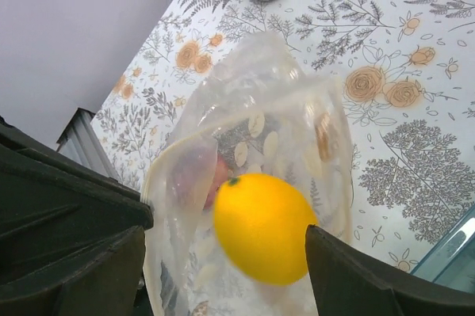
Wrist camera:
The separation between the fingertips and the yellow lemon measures 3 cm.
